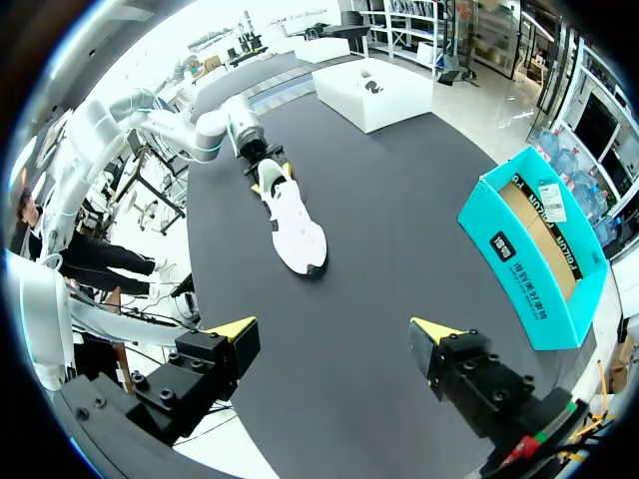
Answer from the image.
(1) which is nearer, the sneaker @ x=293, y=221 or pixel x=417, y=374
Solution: pixel x=417, y=374
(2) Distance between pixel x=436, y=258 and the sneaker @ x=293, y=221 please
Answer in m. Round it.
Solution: 0.32
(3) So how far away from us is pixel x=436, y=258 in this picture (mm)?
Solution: 414
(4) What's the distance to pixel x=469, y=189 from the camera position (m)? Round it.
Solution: 0.47
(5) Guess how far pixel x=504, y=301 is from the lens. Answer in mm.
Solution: 342
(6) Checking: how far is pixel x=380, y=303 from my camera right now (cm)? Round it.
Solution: 40
